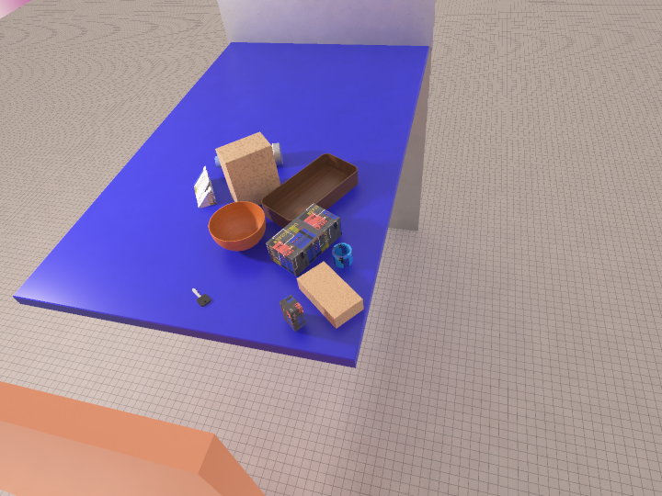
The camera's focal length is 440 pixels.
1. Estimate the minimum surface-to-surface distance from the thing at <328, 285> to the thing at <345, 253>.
2.4 cm
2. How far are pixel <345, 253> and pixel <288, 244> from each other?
11.8 cm
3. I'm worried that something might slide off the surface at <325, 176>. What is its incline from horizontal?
0 deg
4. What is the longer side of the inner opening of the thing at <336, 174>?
21.7 cm
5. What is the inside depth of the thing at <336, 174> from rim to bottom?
3.7 cm
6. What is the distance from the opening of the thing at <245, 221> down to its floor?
5.9 cm
